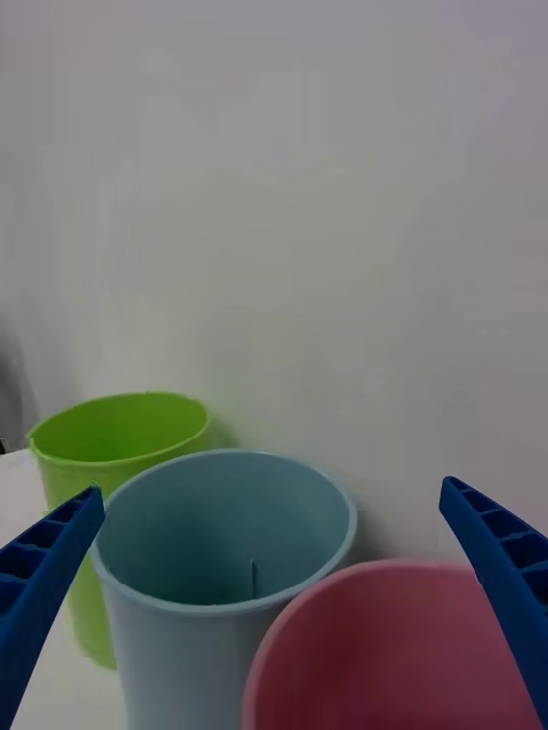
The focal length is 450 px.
**Pixel <530, 518> or pixel <250, 696>, which one's closer?**
pixel <250, 696>

**Pixel <265, 549> is how far from the camera? [inches] Round it. Digits only.**
15

**Check the photo: how much farther is pixel <320, 225> than pixel <383, 171>? [inches] Round it. Digits only.**
2

**Tell me the distance from the camera to pixel <323, 234>. [inches] Round it. Digits only.**
13

